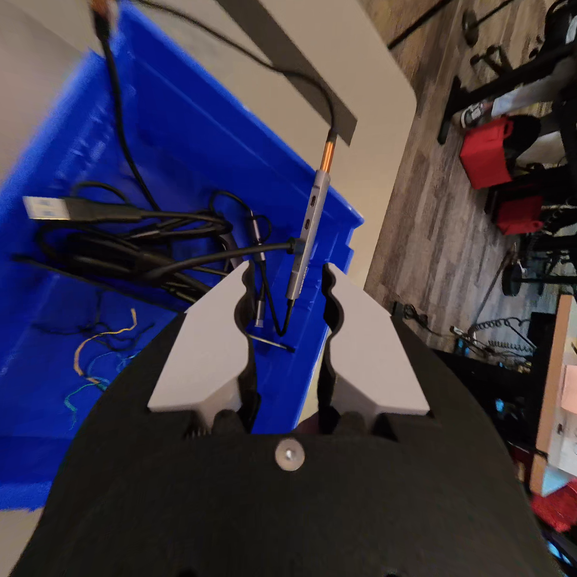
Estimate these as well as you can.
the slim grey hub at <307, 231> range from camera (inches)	7.4
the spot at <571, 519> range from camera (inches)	48.7
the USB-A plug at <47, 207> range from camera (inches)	4.7
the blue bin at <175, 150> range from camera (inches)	8.7
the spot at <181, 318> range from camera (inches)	3.6
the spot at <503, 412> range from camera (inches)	83.9
